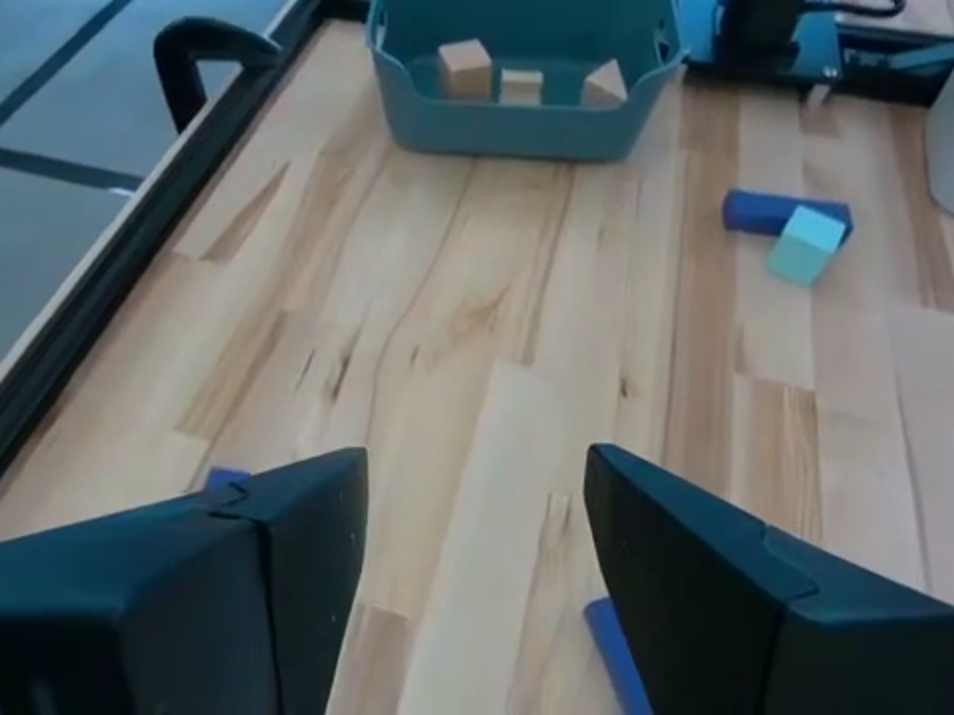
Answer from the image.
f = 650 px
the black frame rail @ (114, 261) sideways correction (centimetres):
left: 20
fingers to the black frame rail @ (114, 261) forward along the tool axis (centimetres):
29
